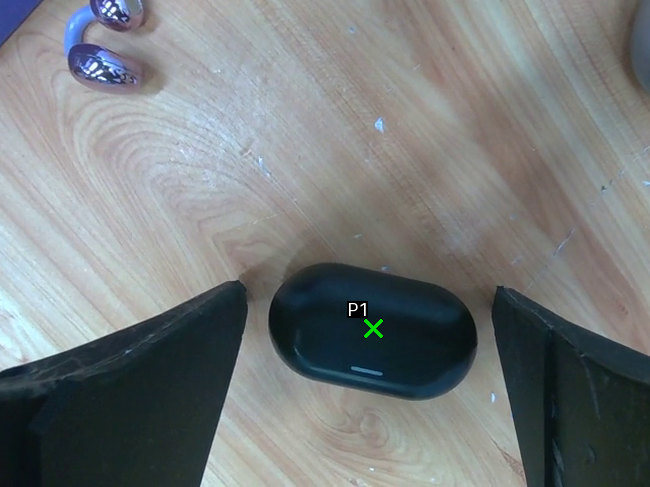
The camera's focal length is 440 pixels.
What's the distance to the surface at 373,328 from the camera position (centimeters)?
13.0 cm

